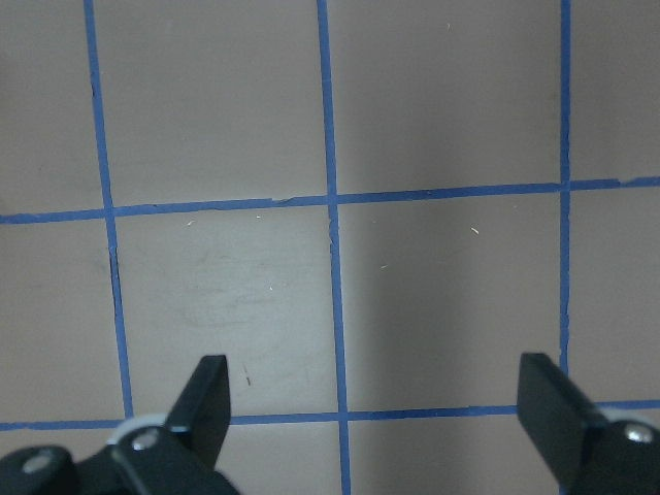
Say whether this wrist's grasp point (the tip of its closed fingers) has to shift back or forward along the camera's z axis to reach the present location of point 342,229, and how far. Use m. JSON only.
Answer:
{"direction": "forward", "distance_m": 0.351}

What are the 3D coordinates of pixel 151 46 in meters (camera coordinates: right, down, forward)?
(-0.193, -0.205, 0.496)

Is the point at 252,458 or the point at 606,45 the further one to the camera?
the point at 252,458

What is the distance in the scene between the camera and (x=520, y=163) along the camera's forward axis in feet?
1.62

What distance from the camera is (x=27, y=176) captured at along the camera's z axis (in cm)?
51.6

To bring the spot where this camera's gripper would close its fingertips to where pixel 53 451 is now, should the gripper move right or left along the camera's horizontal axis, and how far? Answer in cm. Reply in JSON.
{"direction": "left", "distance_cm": 6.8}

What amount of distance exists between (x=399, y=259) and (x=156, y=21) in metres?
0.35

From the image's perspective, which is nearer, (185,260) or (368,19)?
(368,19)

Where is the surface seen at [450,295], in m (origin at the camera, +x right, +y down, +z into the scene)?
(0.119, 0.053, 0.513)

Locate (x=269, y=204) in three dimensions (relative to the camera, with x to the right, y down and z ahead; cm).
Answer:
(-7.3, -4.4, 51.0)

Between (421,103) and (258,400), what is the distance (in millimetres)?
364

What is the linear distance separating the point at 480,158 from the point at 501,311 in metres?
0.16

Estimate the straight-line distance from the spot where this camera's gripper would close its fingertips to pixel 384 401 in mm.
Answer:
395

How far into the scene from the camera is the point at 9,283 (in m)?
0.53

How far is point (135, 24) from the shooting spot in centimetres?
49.4

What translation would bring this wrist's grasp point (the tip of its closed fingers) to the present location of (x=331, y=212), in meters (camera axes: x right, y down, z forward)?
(-0.019, -0.074, 0.349)

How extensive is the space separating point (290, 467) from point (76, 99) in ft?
1.51

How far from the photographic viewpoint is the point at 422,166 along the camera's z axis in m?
0.50

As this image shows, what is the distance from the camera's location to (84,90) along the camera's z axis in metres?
0.50

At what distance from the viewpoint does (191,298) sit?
0.53 meters

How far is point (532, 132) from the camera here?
0.49m

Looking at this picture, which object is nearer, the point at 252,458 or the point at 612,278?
the point at 612,278

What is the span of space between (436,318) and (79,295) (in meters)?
0.39

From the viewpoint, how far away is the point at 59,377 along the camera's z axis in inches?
21.29

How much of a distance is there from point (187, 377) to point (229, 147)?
0.26 m
